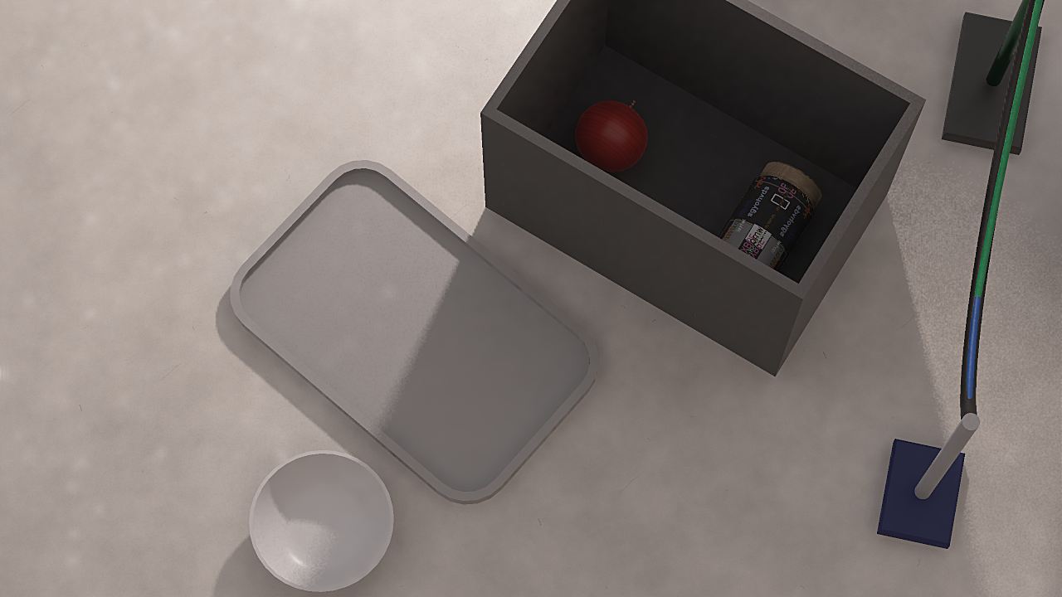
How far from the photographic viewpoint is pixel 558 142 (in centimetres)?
210.4

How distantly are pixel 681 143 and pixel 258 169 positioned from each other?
383 mm

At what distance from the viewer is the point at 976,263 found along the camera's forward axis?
6.255 feet

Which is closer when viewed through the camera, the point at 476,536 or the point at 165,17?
the point at 476,536

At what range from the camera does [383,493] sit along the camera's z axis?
1975mm

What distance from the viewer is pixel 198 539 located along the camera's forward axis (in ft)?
6.54

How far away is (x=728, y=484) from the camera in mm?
2009

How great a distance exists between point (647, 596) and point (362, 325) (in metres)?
0.34

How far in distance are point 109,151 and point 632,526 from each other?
582 millimetres

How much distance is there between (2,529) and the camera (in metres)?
2.00

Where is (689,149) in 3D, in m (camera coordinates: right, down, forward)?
(0.143, -0.134, 2.102)

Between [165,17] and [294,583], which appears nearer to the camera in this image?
[294,583]

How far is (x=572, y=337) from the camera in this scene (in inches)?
80.58

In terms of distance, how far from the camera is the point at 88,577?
1.98 metres

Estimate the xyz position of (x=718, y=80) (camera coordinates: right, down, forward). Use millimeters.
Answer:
(165, -193, 2057)

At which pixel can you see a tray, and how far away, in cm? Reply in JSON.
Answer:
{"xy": [415, 331], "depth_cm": 204.9}

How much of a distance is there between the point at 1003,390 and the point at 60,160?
0.86 metres
